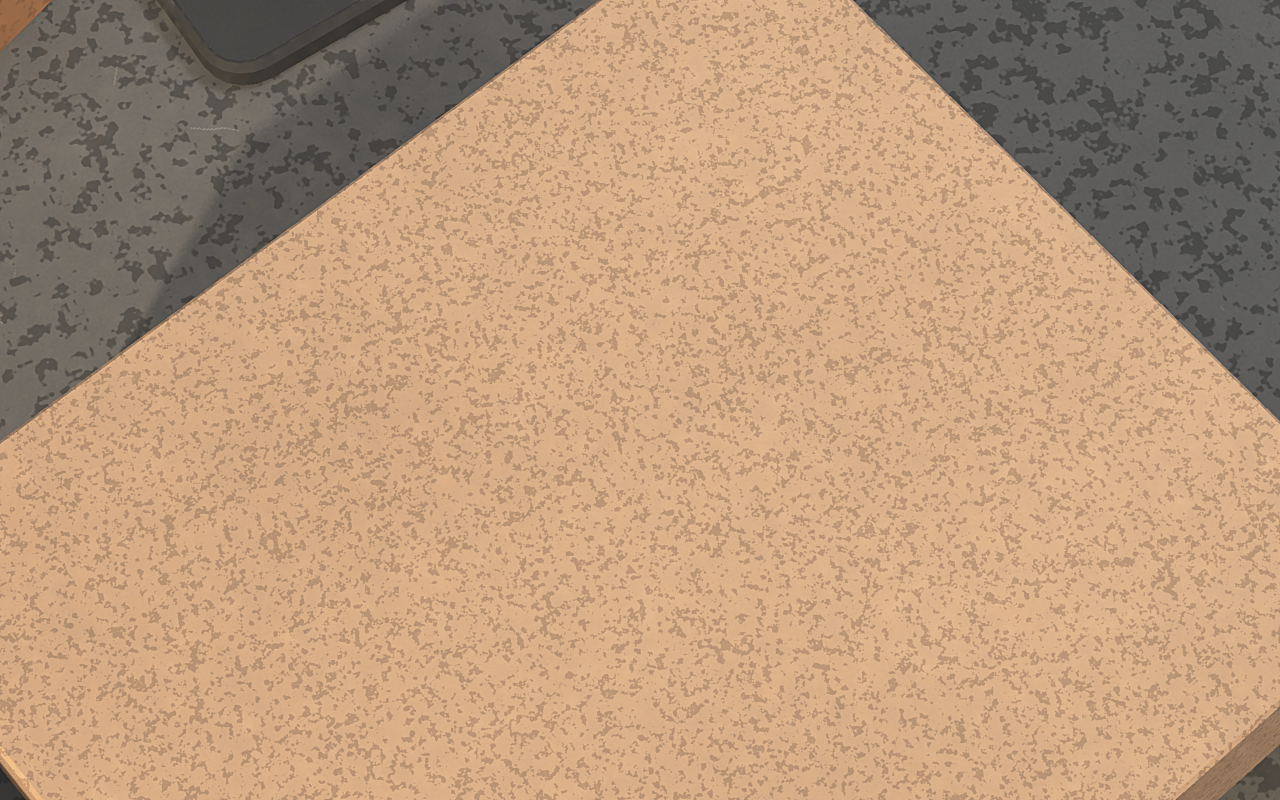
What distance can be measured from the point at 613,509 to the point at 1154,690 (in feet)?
0.312

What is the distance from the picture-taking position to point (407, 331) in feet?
1.661

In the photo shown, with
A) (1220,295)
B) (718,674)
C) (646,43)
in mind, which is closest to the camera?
(718,674)

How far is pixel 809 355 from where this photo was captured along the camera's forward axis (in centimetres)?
50.5

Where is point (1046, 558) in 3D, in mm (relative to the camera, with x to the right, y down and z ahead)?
(68, 27, 491)

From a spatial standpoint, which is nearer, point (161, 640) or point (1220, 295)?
point (161, 640)

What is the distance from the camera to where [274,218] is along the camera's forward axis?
59.5cm

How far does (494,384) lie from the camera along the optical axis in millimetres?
503

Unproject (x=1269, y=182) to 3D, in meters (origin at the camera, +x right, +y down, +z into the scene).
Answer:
(0.129, -0.045, 0.600)

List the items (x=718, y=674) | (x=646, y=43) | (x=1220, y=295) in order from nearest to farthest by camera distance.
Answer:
(x=718, y=674) < (x=646, y=43) < (x=1220, y=295)

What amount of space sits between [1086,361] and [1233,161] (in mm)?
115

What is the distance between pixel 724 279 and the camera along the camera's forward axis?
1.676ft

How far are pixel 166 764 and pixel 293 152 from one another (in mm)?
166

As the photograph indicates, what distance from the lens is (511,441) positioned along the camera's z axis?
49.9 cm

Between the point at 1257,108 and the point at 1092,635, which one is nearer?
the point at 1092,635

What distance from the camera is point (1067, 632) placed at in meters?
0.486

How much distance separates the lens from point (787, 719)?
18.90 inches

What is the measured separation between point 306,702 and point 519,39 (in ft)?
0.603

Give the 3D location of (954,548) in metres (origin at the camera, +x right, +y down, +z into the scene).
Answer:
(0.053, 0.025, 0.492)

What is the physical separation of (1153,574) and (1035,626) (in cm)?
2.2

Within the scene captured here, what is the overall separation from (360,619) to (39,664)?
53 mm

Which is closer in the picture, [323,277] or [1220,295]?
[323,277]

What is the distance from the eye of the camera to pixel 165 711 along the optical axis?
479 mm
